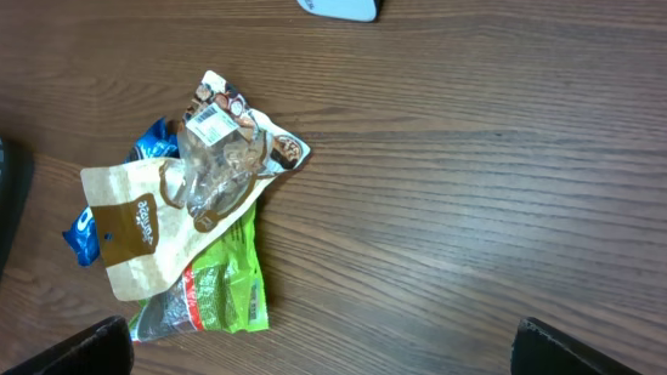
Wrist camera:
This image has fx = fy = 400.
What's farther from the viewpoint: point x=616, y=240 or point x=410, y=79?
point x=410, y=79
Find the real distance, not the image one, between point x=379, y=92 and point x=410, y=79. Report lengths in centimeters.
around 3 centimeters
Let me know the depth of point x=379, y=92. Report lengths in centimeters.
around 38 centimeters
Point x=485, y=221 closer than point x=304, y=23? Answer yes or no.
yes
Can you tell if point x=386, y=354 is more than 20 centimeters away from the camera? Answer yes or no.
yes
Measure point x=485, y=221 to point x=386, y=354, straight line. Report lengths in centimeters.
around 14 centimeters
